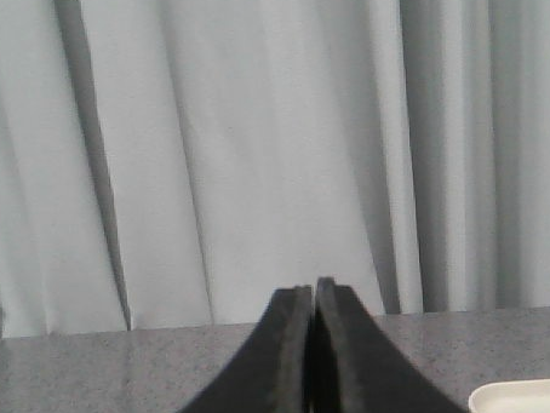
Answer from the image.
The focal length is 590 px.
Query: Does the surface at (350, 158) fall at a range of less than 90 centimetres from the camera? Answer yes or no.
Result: yes
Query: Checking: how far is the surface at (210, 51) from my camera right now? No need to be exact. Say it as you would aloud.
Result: sixty-four centimetres
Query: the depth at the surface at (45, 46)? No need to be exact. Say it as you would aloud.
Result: sixty-one centimetres
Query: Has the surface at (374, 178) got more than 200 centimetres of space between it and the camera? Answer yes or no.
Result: no
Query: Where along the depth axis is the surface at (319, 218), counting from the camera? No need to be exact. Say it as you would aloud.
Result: sixty-five centimetres
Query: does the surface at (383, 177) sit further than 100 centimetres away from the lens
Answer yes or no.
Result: no
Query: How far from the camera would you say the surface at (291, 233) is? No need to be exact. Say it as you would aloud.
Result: sixty-five centimetres
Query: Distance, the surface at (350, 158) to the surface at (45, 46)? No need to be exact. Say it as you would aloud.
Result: thirty-three centimetres
